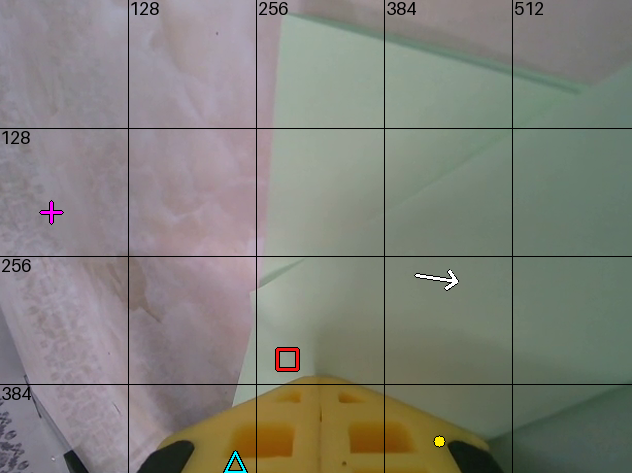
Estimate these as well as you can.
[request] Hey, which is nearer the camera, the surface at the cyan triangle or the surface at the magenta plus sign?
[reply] Of the surface at the cyan triangle and the surface at the magenta plus sign, the shallower in depth is the surface at the cyan triangle.
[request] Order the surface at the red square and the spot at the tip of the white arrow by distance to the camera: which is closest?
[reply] Between the spot at the tip of the white arrow and the surface at the red square, the nearer to the camera turns out to be the spot at the tip of the white arrow.
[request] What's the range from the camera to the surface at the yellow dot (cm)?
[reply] In camera coordinates, the surface at the yellow dot has a depth of 6.2 cm.
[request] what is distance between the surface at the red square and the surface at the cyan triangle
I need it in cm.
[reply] A straight line from the surface at the red square to the surface at the cyan triangle would be 4.0 cm long.
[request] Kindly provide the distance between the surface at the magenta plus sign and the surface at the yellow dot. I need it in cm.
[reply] Going straight from the surface at the magenta plus sign to the surface at the yellow dot covers 22.7 cm.
